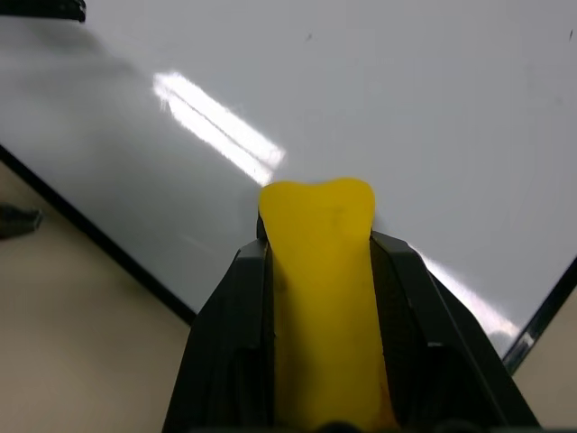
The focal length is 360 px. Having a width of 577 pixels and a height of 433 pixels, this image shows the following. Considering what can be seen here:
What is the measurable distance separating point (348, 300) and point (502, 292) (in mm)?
50

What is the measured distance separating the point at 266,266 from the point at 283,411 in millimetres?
32

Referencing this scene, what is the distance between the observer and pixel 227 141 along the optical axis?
0.121 m

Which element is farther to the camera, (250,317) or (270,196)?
(270,196)

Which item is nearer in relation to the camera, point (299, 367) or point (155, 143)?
point (299, 367)

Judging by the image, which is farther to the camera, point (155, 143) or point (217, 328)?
point (155, 143)

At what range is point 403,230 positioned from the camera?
113 mm

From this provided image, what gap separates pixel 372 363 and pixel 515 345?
1.93 inches

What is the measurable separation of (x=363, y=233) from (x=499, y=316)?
47 mm

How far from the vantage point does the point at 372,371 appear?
0.082 metres

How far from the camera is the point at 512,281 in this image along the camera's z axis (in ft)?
0.338

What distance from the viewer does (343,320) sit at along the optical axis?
87mm

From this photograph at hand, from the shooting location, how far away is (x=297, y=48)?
4.90 inches

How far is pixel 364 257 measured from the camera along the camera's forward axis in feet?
0.310

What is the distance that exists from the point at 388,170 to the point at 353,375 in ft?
0.214

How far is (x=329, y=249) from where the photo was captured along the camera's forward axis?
95 mm

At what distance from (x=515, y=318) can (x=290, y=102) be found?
0.096 meters

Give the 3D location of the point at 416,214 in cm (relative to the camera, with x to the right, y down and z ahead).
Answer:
(4.2, -0.1, 11.3)

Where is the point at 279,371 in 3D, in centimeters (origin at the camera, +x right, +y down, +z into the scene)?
(-0.1, 3.7, 8.4)

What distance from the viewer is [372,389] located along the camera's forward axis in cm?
8.0

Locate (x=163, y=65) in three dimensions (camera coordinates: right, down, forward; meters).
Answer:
(-0.043, -0.054, 0.125)
